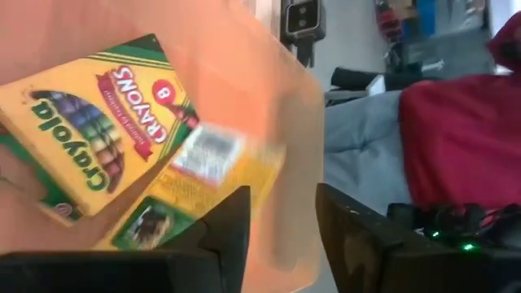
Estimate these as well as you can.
The left/right gap between the gripper fingers and the box at column 89, row 122 measures ten centimetres left.
The up/down offset of the box at column 89, row 122 from the tool axis, in the gripper's frame, is two centimetres up.
Ignoring sideways offset, the box at column 89, row 122 is ahead of the fingertips along the approach axis by four centimetres.
